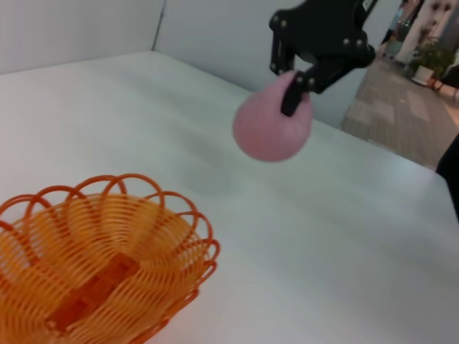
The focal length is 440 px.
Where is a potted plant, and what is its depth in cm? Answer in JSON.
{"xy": [431, 62], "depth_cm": 572.4}
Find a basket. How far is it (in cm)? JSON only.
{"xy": [99, 268], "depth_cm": 28.9}
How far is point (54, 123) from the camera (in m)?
0.468
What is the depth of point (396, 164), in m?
0.723
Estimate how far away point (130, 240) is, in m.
0.315
